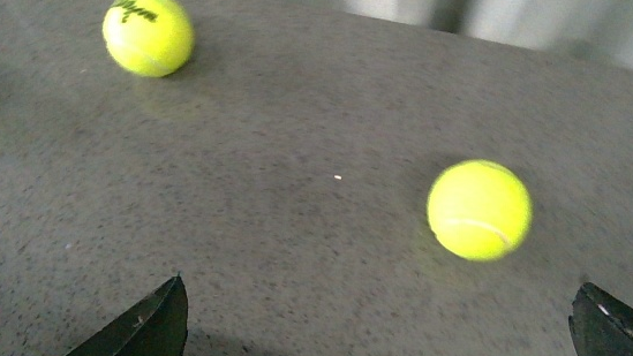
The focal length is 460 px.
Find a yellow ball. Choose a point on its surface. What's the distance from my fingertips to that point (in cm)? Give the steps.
Where the fingertips would meet: pixel (371, 293), depth ≈ 10.0 cm
Yellow ball: pixel (148, 31), depth ≈ 36.0 cm
Ahead = object depth - fingertip depth = 36.0 - 10.0 = 26.0 cm
Right of the fingertips ≈ -15.5 cm
Down from the fingertips ≈ -14.8 cm
Distance = sqrt(ahead^2 + right^2 + down^2) = sqrt(26.0^2 + (-15.5)^2 + (-14.8)^2) = 33.7 cm
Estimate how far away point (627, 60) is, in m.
0.450
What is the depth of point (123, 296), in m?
0.314
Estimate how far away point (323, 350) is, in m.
0.299
